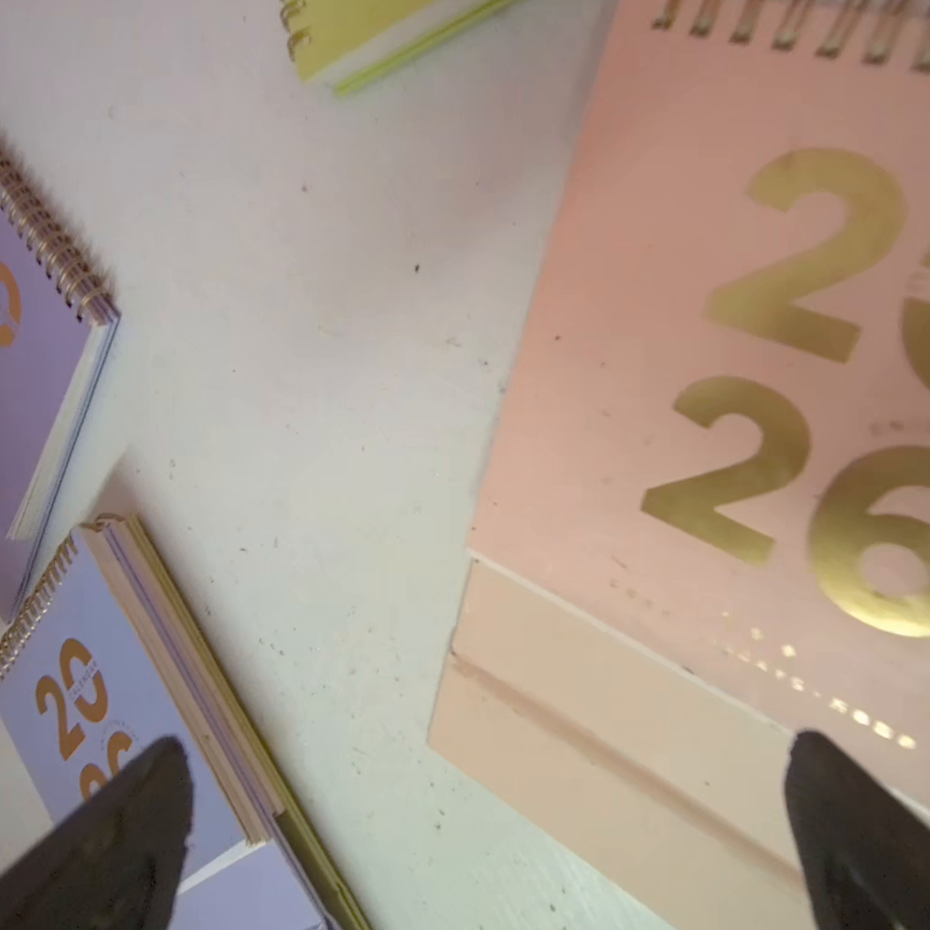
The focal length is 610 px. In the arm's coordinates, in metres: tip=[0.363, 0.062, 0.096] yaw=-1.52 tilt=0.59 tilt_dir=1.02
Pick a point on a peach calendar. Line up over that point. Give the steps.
Peach calendar: at (929, 400)
Going straight down, the gripper lands at: (647, 576)
Gap right in the image ≈ 0.060 m
Gap up in the image ≈ 0.050 m
Image right, in the arm's axes = (cos(yaw), sin(yaw)) = (cos(-1.52), sin(-1.52)) = (0.051, -0.999)
Image up, in the arm's axes = (-sin(yaw), cos(yaw)) = (0.999, 0.051)
Move = gap right * image right + gap up * image up = 0.060 * (0.051, -0.999) + 0.050 * (0.999, 0.051) = (0.053, -0.057) m
Goal = tip + move = (0.363, 0.062) + (0.053, -0.057) = (0.416, 0.005) m
Length of the move = sqrt(0.053^2 + (-0.057)^2) = 0.078 m
Lined up already (within 0.02 m)? 0.078 >= 0.02, so no
